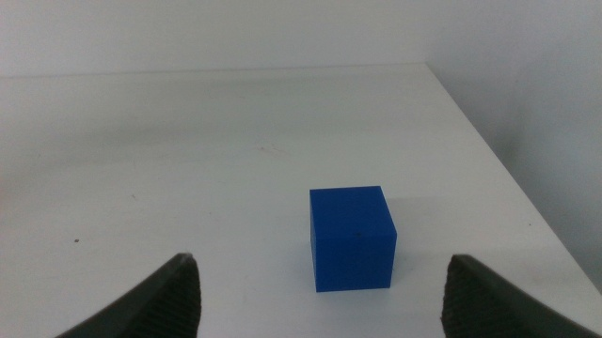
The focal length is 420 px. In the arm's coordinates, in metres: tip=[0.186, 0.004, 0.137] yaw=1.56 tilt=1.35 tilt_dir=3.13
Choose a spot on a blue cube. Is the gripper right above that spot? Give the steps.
Blue cube: at (351, 238)
Where the gripper would land: below the picture
Error right in the picture ≈ 0.024 m
Error up in the picture ≈ 0.112 m
Picture right, in the arm's axes = (cos(yaw), sin(yaw)) = (cos(1.56), sin(1.56)) = (0.011, 1.000)
Picture up, in the arm's axes = (-sin(yaw), cos(yaw)) = (-1.000, 0.011)
Move = error right × picture right + error up × picture up = 0.024 × (0.011, 1.000) + 0.112 × (-1.000, 0.011) = (-0.112, 0.025) m
Target = tip + move = (0.186, 0.004) + (-0.112, 0.025) = (0.074, 0.029) m
Length of the move = √((-0.112)² + 0.025²) = 0.115 m
Lined up (within 0.02 m)? 0.115 ≥ 0.02, so no
